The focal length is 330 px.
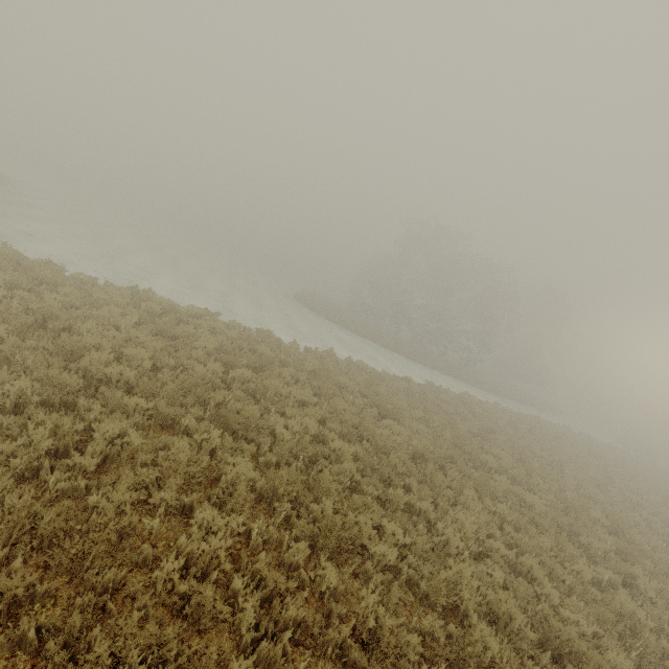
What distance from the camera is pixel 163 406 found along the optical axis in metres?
6.49

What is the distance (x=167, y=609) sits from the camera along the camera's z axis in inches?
146

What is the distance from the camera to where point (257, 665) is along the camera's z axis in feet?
11.5

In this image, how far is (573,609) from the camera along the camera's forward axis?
20.4ft

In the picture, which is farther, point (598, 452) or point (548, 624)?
point (598, 452)

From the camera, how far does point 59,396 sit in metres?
5.46

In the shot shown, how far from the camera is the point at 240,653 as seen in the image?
3.62m

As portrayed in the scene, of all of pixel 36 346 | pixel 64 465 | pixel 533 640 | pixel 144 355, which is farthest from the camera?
pixel 144 355

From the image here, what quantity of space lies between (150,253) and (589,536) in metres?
30.4

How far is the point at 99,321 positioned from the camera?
8703mm

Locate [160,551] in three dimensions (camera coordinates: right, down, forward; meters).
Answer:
(-2.23, 2.78, 4.29)

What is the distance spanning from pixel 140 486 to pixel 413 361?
31.1 meters

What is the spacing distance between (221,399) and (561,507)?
36.7ft

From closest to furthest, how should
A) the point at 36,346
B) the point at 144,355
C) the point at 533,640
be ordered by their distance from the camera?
the point at 533,640 < the point at 36,346 < the point at 144,355

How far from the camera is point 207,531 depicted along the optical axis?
15.2 feet

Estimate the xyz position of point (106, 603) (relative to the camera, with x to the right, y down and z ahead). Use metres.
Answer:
(-2.38, 2.81, 3.49)

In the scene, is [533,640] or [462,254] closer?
[533,640]

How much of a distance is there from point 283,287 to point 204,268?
659 inches

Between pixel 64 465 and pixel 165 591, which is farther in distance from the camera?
pixel 64 465
